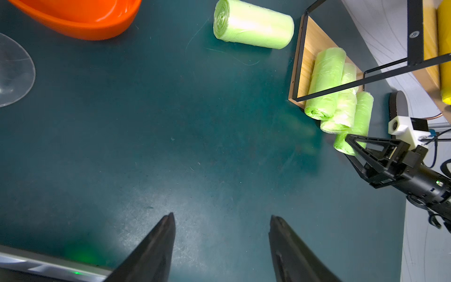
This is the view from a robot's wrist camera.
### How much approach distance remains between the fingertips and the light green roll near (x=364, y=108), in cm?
About 26.9cm

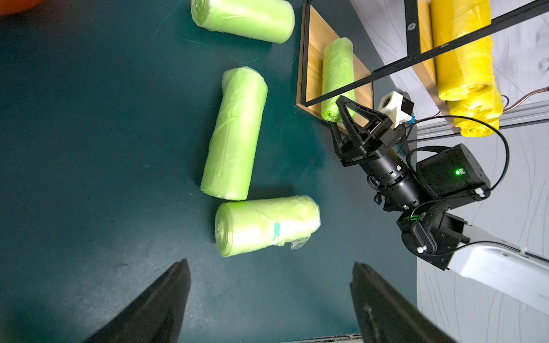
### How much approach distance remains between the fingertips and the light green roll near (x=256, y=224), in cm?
About 9.5cm

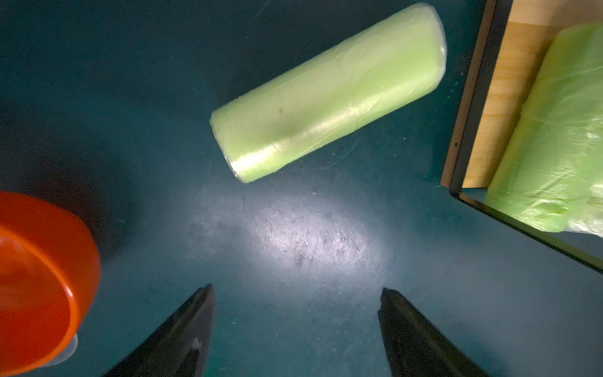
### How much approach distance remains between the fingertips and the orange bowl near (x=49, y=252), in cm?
About 2.2cm

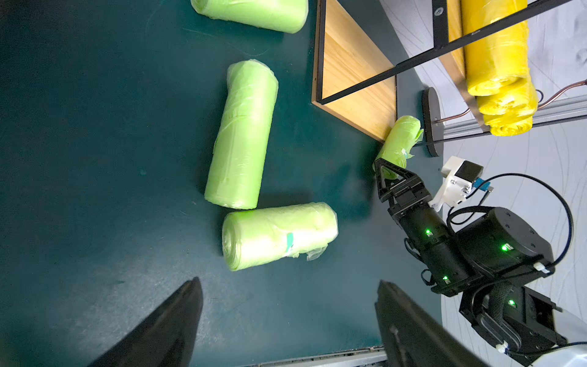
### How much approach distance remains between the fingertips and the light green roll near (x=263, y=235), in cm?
About 9.2cm

